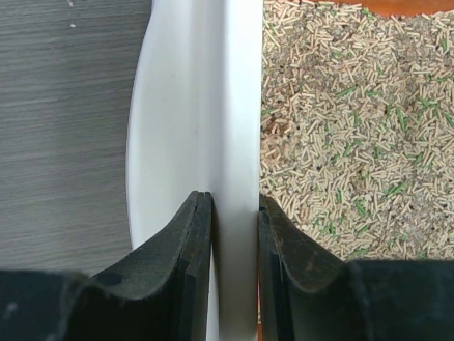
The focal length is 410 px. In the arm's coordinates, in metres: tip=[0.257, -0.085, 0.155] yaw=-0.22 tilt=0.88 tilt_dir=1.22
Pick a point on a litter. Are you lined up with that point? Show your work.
Litter: at (397, 119)
Where the gripper would land if lowered straight down: (233, 202)
Offset right in the image ≈ 0.137 m
Offset up in the image ≈ 0.041 m
Image right, in the arm's axes = (cos(yaw), sin(yaw)) = (cos(-0.22), sin(-0.22)) = (0.976, -0.218)
Image up, in the arm's axes = (-sin(yaw), cos(yaw)) = (0.218, 0.976)
Move = offset right × image right + offset up × image up = 0.137 × (0.976, -0.218) + 0.041 × (0.218, 0.976) = (0.143, 0.010) m
Target = tip + move = (0.257, -0.085) + (0.143, 0.010) = (0.400, -0.075) m
Distance to move = √(0.143² + 0.010²) = 0.143 m
Lined up (within 0.02 m)? 0.143 ≥ 0.02, so no
